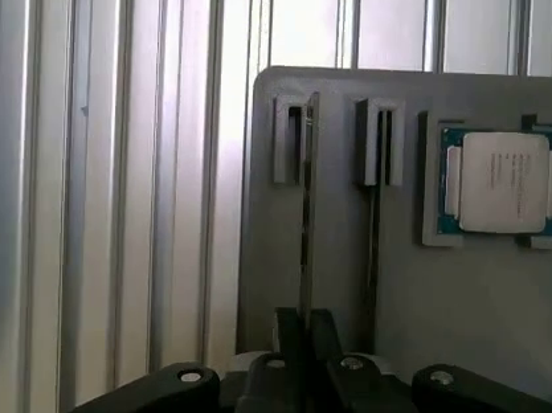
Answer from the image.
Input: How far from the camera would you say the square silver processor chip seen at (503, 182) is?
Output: 21.6 centimeters
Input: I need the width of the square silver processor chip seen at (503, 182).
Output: 3.9 centimeters
